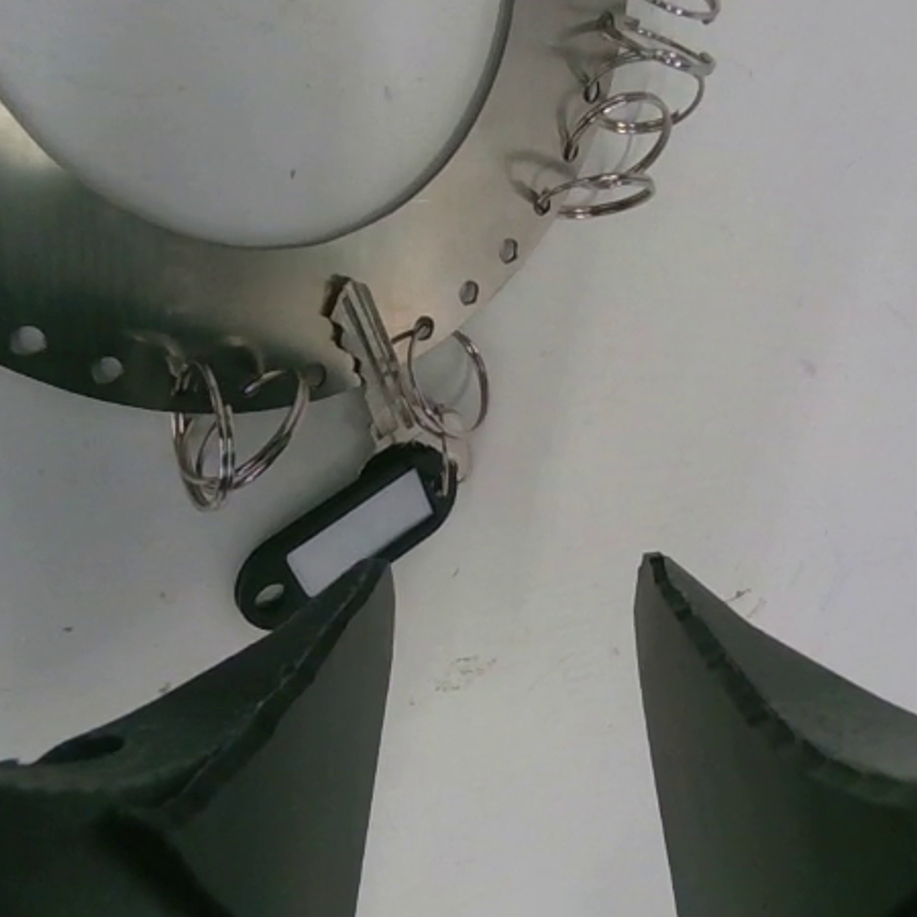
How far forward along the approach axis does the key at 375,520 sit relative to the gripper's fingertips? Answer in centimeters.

~2.3 cm

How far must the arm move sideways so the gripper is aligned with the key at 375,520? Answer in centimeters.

left: 2.7 cm

